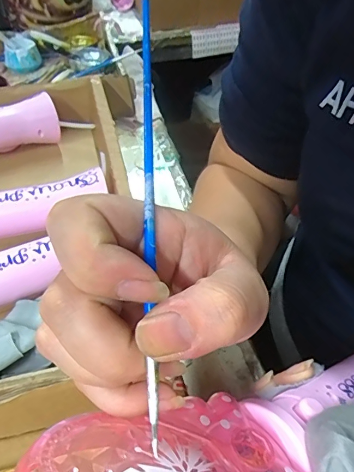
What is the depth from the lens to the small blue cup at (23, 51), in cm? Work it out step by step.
Opposite edges: (23, 33), (23, 74)
Physical span across the view: about 5.5 cm
Span in pixels = 74 - 33 = 41 px
Focal length: about 420 px
Depth = focal length * physical span / span in pixels = 420 * 5.5 / 41 = 56.3 cm
